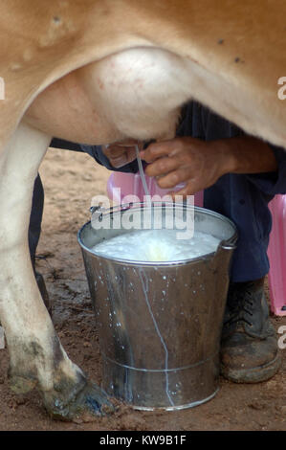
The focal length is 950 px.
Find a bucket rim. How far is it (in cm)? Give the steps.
Position in the image: (161, 263)
Opposite edges: (78, 238), (237, 235)
Apparent size = √((237 − 78)² + (238 − 235)²) = 159 px
Actual size ≈ 29.1 cm
Depth = focal length × actual size ÷ apparent size = 950 × 29.1 ÷ 159 = 173.9 cm
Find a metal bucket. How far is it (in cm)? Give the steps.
Position in the image: (160, 317)
Opposite edges: (160, 407), (165, 208)
Apparent size = √((165 − 160)² + (407 − 208)²) = 199 px
Actual size ≈ 36.8 cm
Depth = focal length × actual size ÷ apparent size = 950 × 36.8 ÷ 199 = 175.7 cm
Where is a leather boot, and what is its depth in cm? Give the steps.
Position in the image: (248, 335)
Opposite edges: (246, 282), (251, 382)
Apparent size = √((251 − 246)² + (382 − 282)²) = 100 px
Actual size ≈ 20.2 cm
Depth = focal length × actual size ÷ apparent size = 950 × 20.2 ÷ 100 = 191.9 cm
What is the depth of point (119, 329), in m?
1.764
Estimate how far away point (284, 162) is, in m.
1.797
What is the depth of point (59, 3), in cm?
144.0
